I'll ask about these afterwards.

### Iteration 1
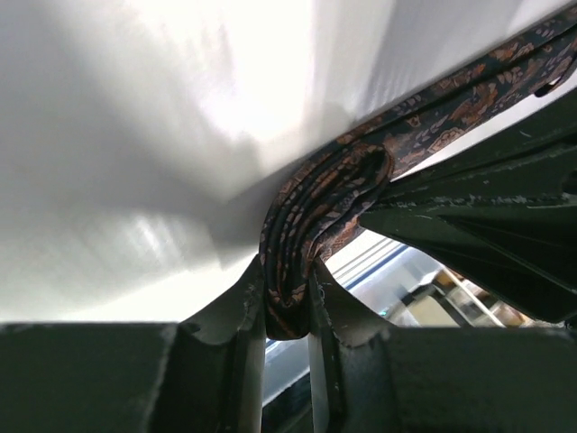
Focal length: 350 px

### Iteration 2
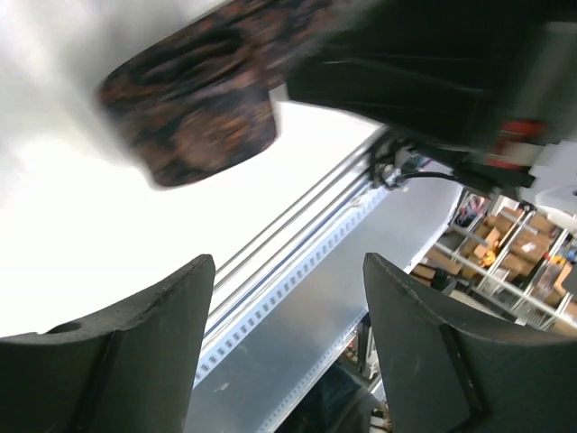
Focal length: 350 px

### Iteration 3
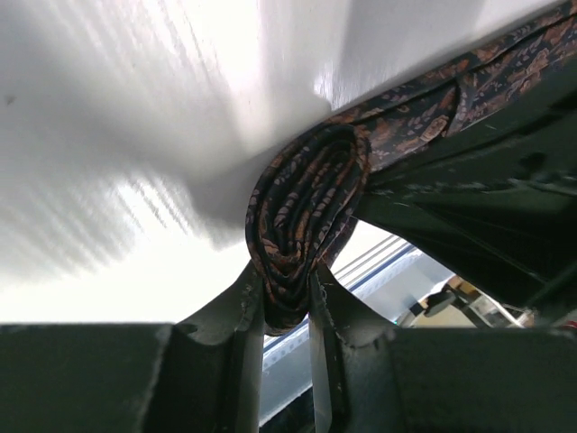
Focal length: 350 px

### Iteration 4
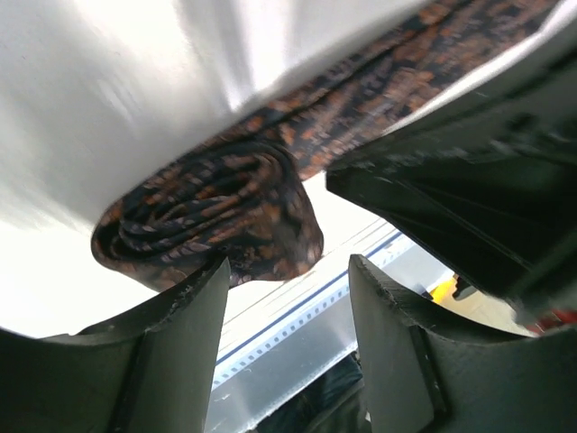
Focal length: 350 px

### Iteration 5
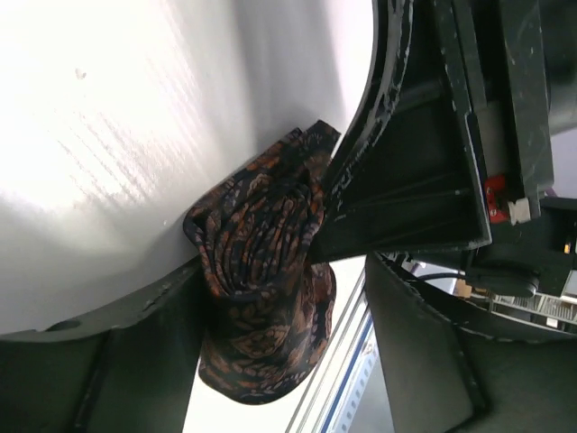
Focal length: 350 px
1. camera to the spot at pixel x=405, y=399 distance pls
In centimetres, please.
10.1 cm
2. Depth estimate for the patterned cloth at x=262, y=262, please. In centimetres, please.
14.5 cm
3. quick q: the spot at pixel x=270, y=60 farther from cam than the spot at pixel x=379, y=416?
no
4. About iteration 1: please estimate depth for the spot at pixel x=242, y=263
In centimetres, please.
16.7 cm
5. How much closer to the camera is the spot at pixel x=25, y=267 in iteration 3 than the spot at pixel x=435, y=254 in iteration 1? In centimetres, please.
3.2 cm
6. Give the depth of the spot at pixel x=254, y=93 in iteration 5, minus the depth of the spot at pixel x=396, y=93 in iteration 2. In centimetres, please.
2.2 cm
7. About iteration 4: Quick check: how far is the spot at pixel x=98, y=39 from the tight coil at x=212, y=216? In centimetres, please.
7.1 cm
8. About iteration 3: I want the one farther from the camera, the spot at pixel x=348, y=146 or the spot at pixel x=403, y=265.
the spot at pixel x=403, y=265
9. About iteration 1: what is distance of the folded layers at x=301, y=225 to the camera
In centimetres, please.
13.6 cm
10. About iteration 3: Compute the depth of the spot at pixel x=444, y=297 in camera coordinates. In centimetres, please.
258.7 cm
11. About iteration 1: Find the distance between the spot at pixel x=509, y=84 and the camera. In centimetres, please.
17.0 cm
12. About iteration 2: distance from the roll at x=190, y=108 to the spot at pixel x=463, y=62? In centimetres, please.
10.8 cm
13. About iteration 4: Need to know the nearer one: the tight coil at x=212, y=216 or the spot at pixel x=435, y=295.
the tight coil at x=212, y=216
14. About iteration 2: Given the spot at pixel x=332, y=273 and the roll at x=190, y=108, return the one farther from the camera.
the spot at pixel x=332, y=273
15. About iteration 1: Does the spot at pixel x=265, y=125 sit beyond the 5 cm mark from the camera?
yes
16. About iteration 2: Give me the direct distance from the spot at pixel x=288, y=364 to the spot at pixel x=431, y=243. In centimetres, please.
53.9 cm
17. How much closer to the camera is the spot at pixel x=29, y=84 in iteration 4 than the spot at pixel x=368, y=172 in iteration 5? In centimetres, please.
5.1 cm
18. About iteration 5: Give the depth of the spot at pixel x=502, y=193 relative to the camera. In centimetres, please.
13.9 cm
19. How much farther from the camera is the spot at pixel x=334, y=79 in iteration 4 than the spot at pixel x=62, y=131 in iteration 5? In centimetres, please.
6.3 cm
